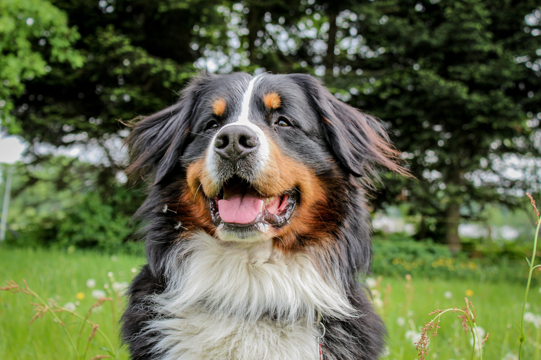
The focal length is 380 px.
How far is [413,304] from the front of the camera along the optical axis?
4840mm

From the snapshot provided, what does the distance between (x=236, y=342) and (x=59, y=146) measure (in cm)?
1046

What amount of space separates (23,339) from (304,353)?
2391 millimetres

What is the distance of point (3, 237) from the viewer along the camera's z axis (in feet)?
35.3

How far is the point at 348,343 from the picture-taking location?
2.14m

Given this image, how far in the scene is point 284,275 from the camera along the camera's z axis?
7.45 feet

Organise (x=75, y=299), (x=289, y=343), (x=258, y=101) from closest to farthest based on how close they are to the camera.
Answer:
(x=289, y=343) < (x=258, y=101) < (x=75, y=299)

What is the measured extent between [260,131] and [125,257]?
6044mm

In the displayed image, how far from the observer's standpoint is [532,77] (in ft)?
32.1

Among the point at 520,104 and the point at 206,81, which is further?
the point at 520,104

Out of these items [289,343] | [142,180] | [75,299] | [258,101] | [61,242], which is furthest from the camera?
[61,242]

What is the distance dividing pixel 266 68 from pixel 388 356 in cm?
883

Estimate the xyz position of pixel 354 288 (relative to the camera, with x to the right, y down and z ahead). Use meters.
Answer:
(0.54, 0.69, 2.43)

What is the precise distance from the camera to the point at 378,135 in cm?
295

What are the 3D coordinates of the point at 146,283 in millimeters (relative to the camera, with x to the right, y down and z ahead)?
(-793, 663, 2457)

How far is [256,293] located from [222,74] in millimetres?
1672

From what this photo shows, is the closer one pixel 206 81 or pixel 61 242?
pixel 206 81

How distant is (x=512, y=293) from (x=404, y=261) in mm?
3010

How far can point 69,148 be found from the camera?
10.8m

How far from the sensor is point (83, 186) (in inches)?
439

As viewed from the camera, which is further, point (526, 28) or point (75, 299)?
point (526, 28)

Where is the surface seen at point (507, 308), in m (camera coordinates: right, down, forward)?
(3.00, 1.63, 4.84)

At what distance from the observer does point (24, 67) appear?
6.85 m
